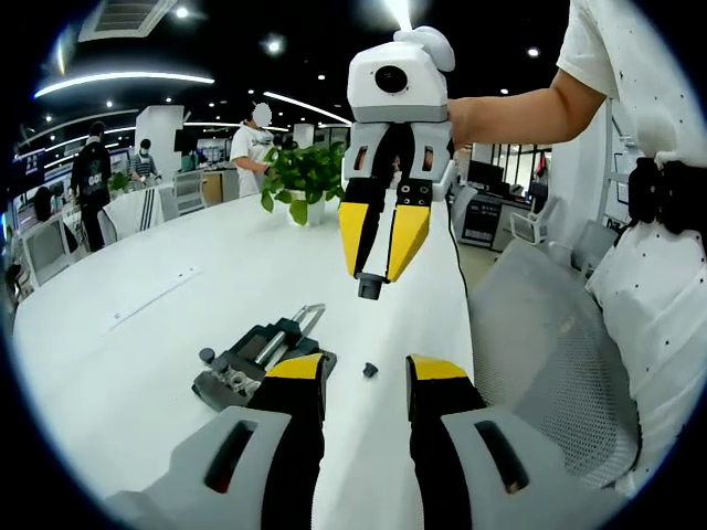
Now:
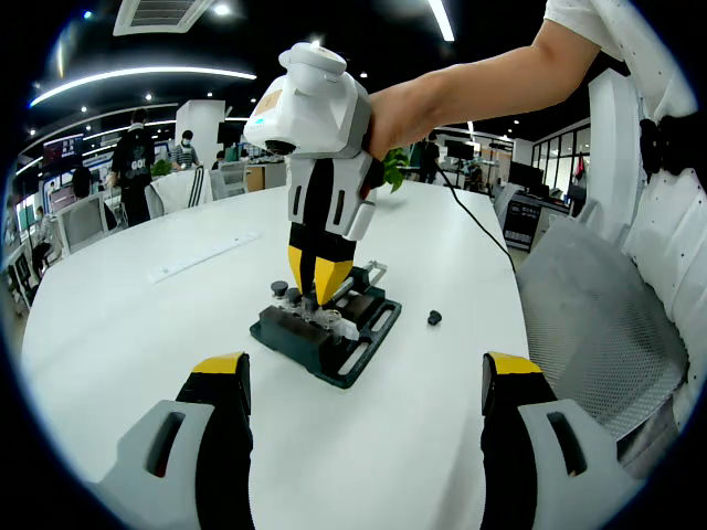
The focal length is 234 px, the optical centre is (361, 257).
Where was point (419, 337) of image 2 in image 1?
[352, 394]
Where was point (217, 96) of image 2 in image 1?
[175, 101]
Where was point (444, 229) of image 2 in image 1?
hidden
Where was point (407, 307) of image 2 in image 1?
[341, 359]
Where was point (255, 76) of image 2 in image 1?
[213, 80]
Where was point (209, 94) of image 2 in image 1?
[168, 99]
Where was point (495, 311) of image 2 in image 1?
[440, 352]
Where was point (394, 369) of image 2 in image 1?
[327, 429]
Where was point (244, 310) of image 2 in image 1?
[186, 365]
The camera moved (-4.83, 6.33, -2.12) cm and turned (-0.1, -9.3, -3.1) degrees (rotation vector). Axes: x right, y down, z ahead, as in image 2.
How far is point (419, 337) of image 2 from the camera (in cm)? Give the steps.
In image 1: (352, 394)
Lens distortion: too large to triangulate
Estimated depth ≈ 26.4 cm
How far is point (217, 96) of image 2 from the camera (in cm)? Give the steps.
In image 1: (175, 101)
Lens distortion: too large to triangulate
Estimated depth ≈ 409.6 cm
